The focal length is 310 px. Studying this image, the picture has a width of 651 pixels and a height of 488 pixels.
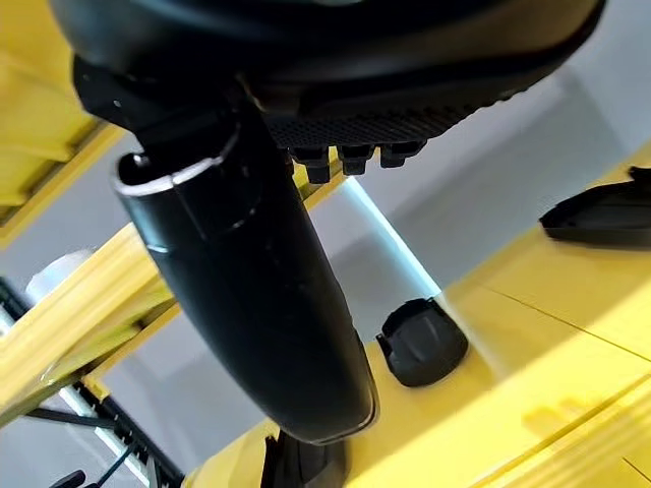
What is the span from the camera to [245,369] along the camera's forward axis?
0.218 feet

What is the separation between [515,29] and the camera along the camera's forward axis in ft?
0.138

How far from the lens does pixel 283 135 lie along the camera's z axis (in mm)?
67

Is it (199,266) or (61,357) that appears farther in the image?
(61,357)

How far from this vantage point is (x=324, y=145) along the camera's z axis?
7.3 centimetres

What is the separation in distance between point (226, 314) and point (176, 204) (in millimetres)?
22

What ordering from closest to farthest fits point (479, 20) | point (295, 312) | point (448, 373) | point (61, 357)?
point (479, 20), point (295, 312), point (61, 357), point (448, 373)

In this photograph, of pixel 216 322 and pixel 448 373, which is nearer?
pixel 216 322

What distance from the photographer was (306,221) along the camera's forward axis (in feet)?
0.208

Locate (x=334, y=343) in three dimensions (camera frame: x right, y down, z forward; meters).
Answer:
(0.002, 0.021, 0.071)

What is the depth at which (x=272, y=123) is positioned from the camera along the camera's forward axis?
60 mm

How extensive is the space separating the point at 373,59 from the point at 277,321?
0.048 metres

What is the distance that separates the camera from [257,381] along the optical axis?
0.069 metres

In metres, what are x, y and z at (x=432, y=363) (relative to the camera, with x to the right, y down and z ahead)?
(0.179, 0.183, 0.505)

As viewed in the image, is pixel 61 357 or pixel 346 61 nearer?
pixel 346 61

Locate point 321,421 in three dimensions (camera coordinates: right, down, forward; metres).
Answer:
(0.000, 0.043, 0.079)

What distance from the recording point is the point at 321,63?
0.045 metres

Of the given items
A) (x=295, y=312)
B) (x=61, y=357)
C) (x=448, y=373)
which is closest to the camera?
(x=295, y=312)

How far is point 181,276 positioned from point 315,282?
0.025m

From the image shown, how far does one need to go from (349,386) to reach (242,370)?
2.8 cm

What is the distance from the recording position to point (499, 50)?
0.045m

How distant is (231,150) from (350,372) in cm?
5.8
